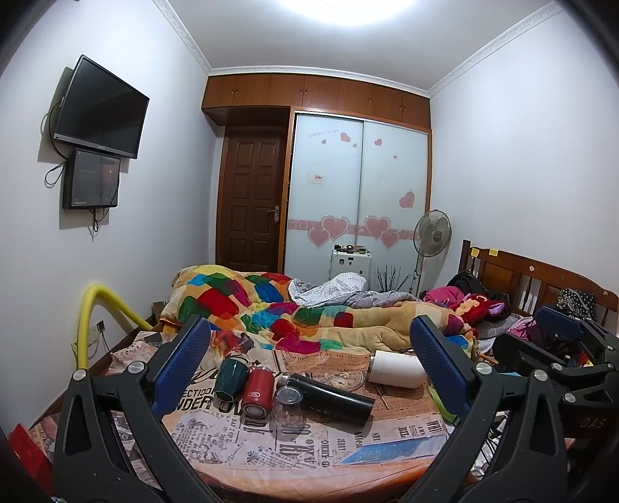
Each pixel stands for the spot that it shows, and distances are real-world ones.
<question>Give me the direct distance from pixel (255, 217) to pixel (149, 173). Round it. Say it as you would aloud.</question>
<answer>Five feet.</answer>
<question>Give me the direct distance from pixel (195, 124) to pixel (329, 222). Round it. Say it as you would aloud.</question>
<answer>Six feet.</answer>
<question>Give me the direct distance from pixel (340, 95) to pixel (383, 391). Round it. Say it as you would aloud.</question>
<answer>Eight feet.</answer>
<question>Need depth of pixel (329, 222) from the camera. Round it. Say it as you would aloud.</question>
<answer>Eight feet.</answer>
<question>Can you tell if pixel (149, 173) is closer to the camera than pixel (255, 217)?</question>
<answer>Yep.</answer>
